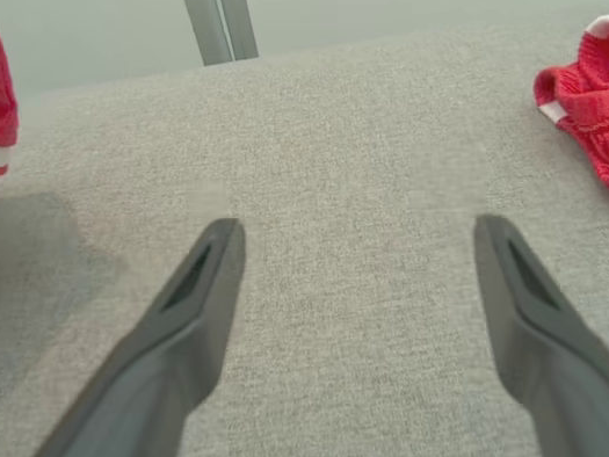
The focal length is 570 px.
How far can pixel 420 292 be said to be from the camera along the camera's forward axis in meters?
0.22

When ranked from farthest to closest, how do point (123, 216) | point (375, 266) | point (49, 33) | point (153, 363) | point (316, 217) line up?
1. point (49, 33)
2. point (123, 216)
3. point (316, 217)
4. point (375, 266)
5. point (153, 363)

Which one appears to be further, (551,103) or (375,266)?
(551,103)

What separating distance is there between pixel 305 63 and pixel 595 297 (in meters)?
0.28

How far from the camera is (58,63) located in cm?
73.8

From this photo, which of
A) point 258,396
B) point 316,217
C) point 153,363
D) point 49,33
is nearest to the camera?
point 153,363

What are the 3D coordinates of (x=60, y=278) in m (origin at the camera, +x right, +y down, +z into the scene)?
(-0.106, 0.022, 0.258)

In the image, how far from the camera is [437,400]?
19.0 centimetres

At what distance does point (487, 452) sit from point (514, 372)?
0.342ft

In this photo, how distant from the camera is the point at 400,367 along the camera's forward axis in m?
0.20

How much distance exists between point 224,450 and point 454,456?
0.07 meters

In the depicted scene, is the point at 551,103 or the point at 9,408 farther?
the point at 551,103

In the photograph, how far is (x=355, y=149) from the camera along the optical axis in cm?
30.2

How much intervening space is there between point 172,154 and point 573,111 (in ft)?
0.69

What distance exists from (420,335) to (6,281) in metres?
0.18

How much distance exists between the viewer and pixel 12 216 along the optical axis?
0.30m

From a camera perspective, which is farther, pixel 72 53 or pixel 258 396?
pixel 72 53

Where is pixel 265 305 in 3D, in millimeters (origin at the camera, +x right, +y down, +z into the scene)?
(-15, 30, 229)

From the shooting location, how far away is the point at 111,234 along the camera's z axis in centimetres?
27.6

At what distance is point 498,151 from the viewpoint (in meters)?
0.28

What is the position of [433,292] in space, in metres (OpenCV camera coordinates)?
(0.050, 0.025, 0.221)

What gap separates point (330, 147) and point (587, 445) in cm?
25.2

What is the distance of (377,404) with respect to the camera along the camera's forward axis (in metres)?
0.19
